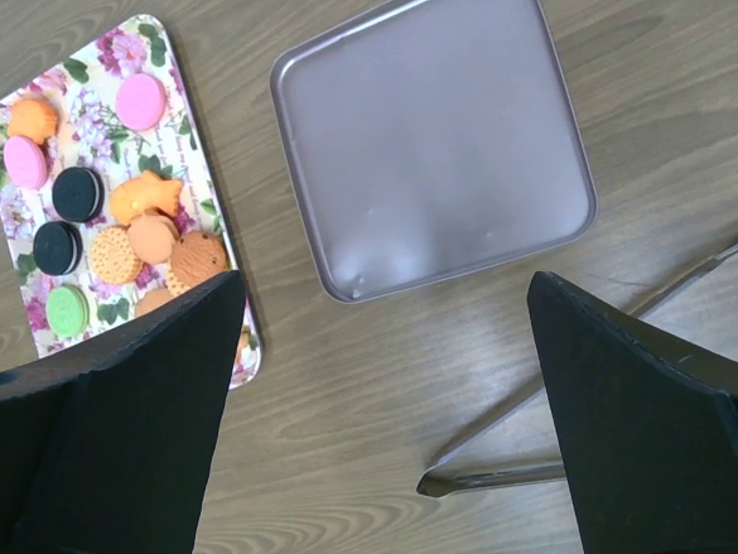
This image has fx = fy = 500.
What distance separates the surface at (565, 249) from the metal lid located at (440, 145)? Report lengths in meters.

It's about 0.110 m.

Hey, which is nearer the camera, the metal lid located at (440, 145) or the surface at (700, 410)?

The surface at (700, 410) is closer.

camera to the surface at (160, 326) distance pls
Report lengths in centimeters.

Looks like 9.8 cm.

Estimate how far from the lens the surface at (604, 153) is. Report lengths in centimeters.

That's 31.0 cm.

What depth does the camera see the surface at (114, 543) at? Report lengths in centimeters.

Roughly 8.3 cm.

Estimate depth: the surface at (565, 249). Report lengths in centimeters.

Estimated at 30.9 cm.

